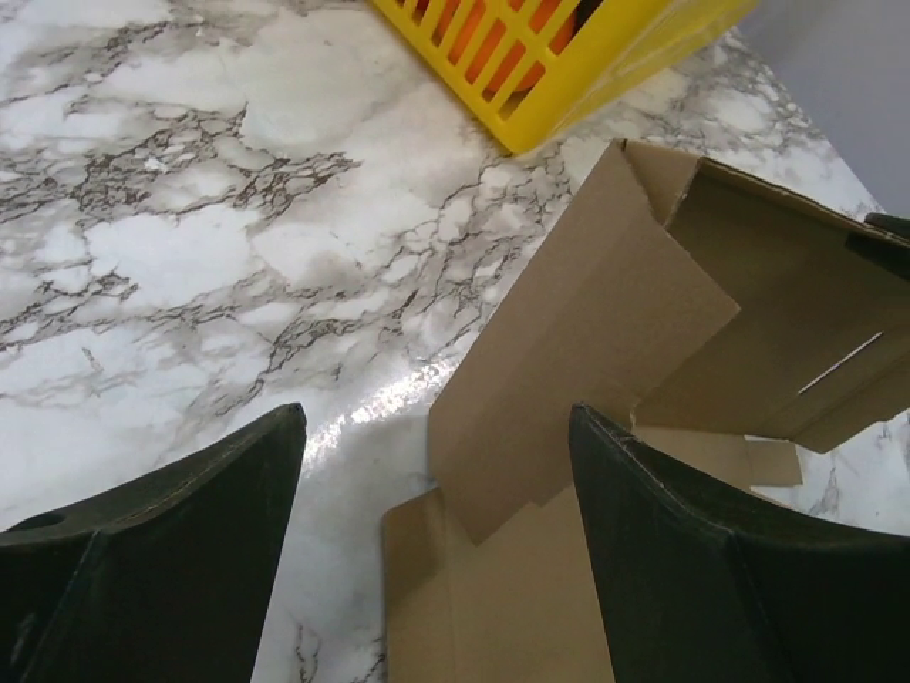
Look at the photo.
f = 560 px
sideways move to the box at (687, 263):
5.9 cm right
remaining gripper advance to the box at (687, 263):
1.5 cm
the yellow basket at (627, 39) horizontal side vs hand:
right
